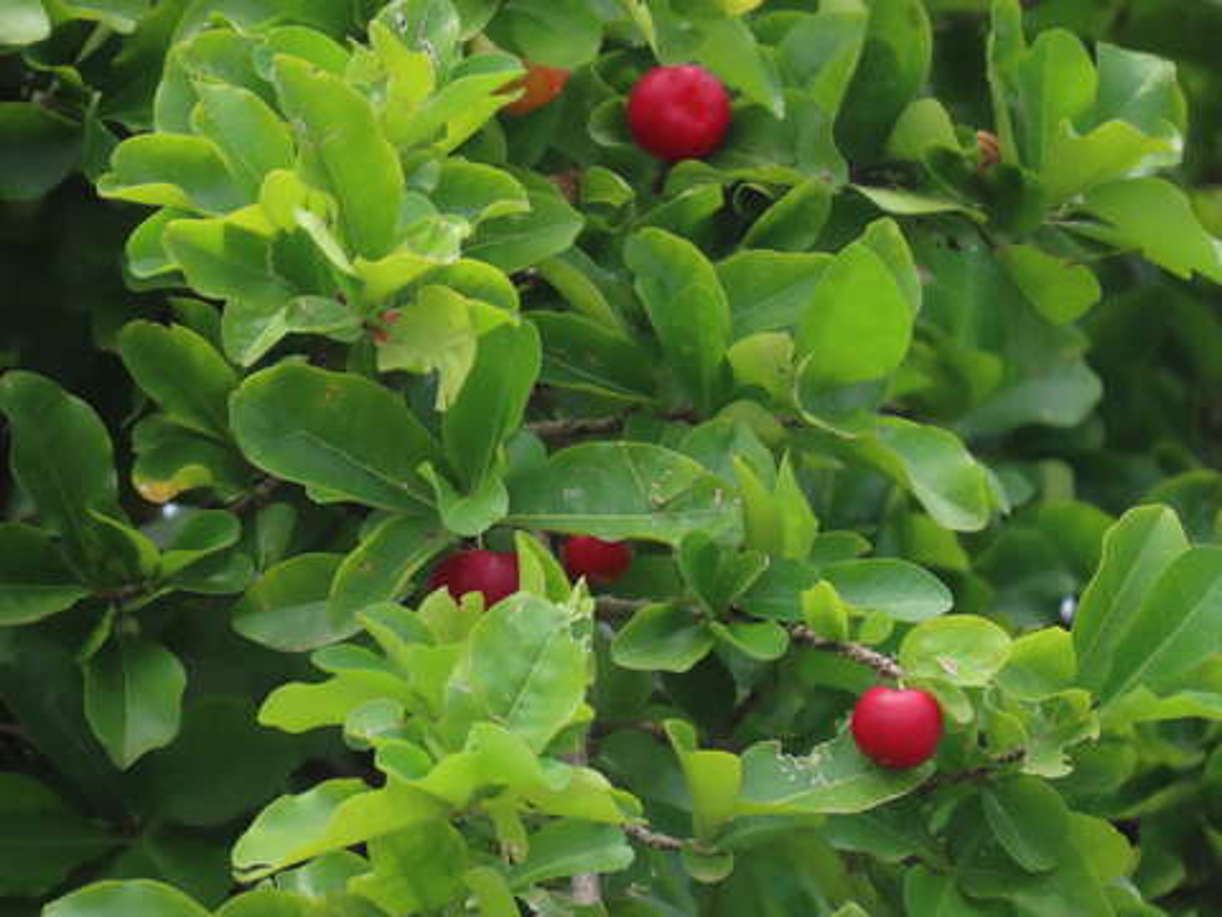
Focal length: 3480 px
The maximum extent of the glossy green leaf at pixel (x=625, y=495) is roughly 4.4 cm.
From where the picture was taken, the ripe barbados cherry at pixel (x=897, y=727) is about 65.1 cm away.
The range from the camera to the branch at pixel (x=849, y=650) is 66.8 cm.
